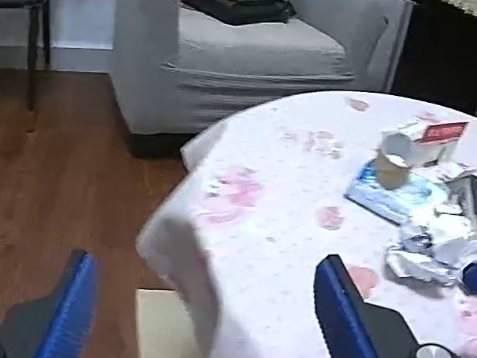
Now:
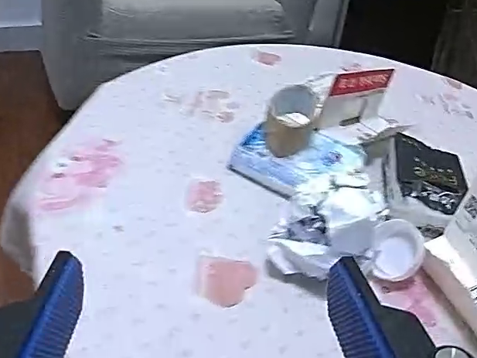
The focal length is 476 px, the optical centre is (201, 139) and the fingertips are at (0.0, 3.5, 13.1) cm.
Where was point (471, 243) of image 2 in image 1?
out of view
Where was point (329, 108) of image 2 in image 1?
[420, 153]
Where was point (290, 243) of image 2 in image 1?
[405, 254]
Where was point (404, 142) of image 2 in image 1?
out of view
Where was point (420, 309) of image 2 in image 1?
out of view
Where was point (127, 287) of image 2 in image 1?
[285, 283]
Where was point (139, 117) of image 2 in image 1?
[267, 151]
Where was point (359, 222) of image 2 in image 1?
[455, 240]
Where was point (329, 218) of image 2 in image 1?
[434, 236]
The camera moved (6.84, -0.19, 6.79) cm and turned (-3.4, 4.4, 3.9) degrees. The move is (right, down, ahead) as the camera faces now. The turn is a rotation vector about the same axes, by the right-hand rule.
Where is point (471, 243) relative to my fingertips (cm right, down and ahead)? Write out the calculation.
Match in image 1: out of view, so can't triangulate
Estimated depth ≈ 22.7 cm
Right of the camera ≈ 14.8 cm
Down from the camera ≈ 5.7 cm
Offset = (right, down, depth) − fingertips = (14.8, 5.7, 22.7) − (0.0, 3.5, 13.1) = (14.8, 2.2, 9.6) cm
Between the fingers? no
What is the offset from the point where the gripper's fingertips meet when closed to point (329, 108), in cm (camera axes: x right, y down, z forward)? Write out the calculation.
Match in image 1: (420, 153)
Lens distortion: too large to triangulate
Estimated depth ≈ 33.6 cm
Right of the camera ≈ 9.3 cm
Down from the camera ≈ -2.3 cm
Offset = (right, down, depth) − fingertips = (9.3, -2.3, 33.6) − (0.0, 3.5, 13.1) = (9.3, -5.8, 20.5) cm
Between the fingers? no
